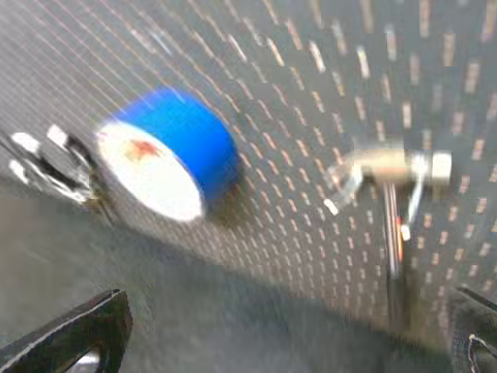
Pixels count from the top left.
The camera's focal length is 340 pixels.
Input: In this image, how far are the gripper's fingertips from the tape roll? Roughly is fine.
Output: I'd put it at 16cm.
